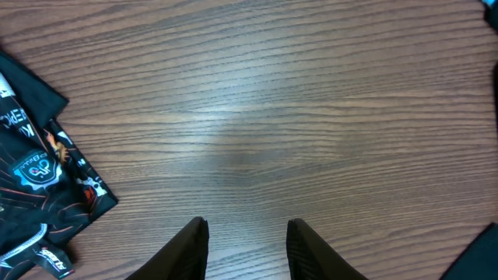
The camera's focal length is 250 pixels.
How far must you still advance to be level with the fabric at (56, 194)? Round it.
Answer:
Looks like 0.14 metres.
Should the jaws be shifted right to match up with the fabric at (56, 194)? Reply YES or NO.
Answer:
NO
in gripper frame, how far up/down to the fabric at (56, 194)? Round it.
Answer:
Shift 0.09 metres down.
